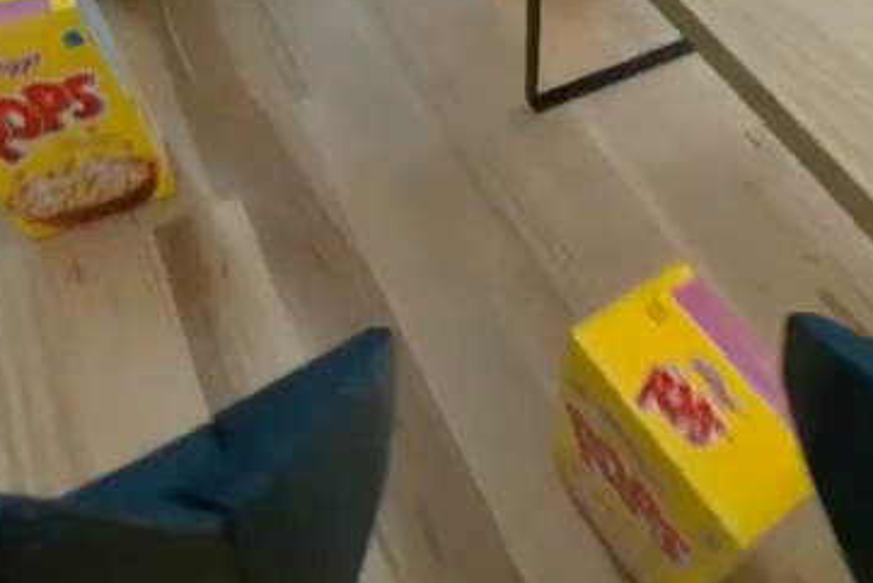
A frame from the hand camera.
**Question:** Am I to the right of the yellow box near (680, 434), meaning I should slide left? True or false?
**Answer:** false

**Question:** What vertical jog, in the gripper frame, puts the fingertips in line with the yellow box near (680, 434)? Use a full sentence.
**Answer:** For the arm to point straight at the yellow box near (680, 434), its up/down shift in the gripper's frame is 0.069 metres down.

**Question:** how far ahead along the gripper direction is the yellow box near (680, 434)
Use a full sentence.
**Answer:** Along the tool axis, the yellow box near (680, 434) sits beyond the tool tip by 0.073 metres.

